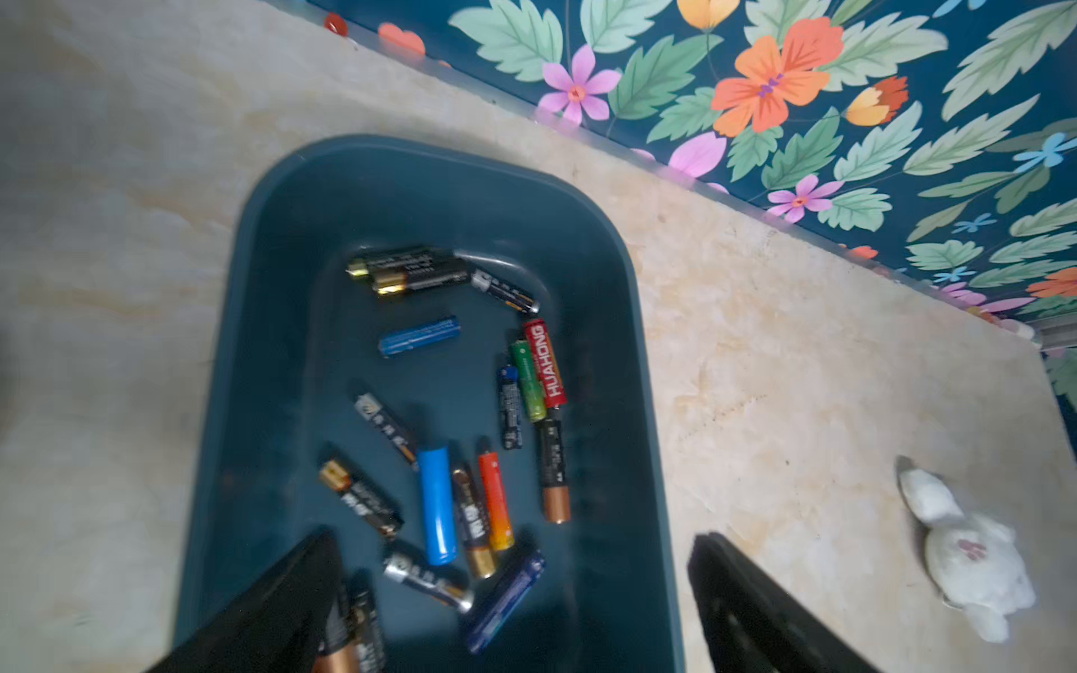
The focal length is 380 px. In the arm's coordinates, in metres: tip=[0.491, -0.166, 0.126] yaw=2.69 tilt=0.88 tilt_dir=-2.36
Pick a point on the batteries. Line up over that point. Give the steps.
Batteries: pixel (437, 503)
Where the gripper would land: (452, 517)
Error right in the picture ≈ -0.008 m
Error up in the picture ≈ 0.006 m
Picture right, in the arm's axes = (cos(yaw), sin(yaw)) = (cos(2.69), sin(2.69)) = (-0.900, 0.436)
Picture up, in the arm's axes = (-sin(yaw), cos(yaw)) = (-0.436, -0.900)
Move = error right × picture right + error up × picture up = -0.008 × (-0.900, 0.436) + 0.006 × (-0.436, -0.900) = (0.005, -0.009) m
Target = tip + move = (0.491, -0.166) + (0.005, -0.009) = (0.496, -0.175) m
Distance to move = √(0.005² + (-0.009)²) = 0.010 m
Lined up before moving (within 0.02 m)? 0.010 < 0.02, so yes
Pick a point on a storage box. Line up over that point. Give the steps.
Storage box: pixel (263, 303)
Where the gripper would land: (452, 517)
Error right in the picture ≈ -0.085 m
Error up in the picture ≈ 0.078 m
Picture right, in the arm's axes = (cos(yaw), sin(yaw)) = (cos(2.69), sin(2.69)) = (-0.900, 0.436)
Picture up, in the arm's axes = (-sin(yaw), cos(yaw)) = (-0.436, -0.900)
Move = error right × picture right + error up × picture up = -0.085 × (-0.900, 0.436) + 0.078 × (-0.436, -0.900) = (0.042, -0.107) m
Target = tip + move = (0.491, -0.166) + (0.042, -0.107) = (0.533, -0.273) m
Distance to move = √(0.042² + (-0.107)²) = 0.115 m
Lined up before moving (within 0.02 m)? 0.115 ≥ 0.02, so no
